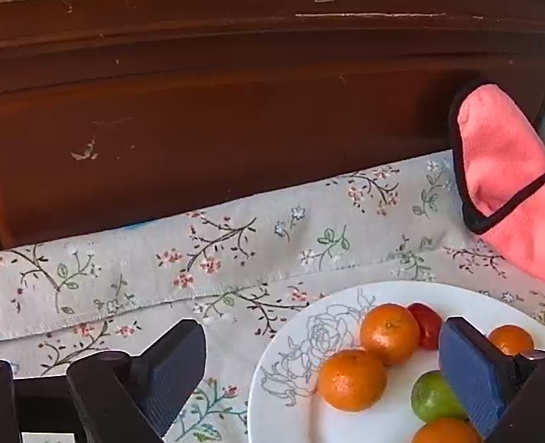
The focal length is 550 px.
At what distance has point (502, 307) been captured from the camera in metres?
0.32

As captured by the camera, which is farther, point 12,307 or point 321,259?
point 321,259

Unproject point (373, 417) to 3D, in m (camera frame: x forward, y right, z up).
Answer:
(0.263, 0.050, -0.100)

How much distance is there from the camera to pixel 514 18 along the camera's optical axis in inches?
12.86

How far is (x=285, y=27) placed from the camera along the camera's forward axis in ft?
0.89

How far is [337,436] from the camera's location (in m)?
0.25

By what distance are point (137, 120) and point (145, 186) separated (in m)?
0.04

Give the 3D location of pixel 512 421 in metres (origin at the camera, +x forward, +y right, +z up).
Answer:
(0.075, 0.036, -0.031)

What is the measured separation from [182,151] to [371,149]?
135 mm

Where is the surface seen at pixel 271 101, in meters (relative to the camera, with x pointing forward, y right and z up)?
(0.317, -0.001, 0.070)

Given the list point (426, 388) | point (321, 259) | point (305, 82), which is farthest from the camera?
point (321, 259)

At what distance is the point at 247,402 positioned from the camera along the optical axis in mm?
268

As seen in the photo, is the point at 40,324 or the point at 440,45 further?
the point at 440,45

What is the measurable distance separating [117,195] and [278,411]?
0.16 metres

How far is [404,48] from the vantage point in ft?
1.08

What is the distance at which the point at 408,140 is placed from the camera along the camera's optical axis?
1.263ft

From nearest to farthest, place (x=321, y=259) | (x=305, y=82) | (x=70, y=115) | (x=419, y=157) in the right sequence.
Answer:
(x=70, y=115) → (x=305, y=82) → (x=321, y=259) → (x=419, y=157)

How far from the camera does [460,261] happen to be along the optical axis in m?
0.38

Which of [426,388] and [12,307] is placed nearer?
[426,388]

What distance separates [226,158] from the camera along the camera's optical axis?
0.33 meters

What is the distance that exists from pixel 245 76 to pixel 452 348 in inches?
8.43

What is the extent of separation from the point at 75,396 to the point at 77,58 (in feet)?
0.69

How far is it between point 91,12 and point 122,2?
0.01 m
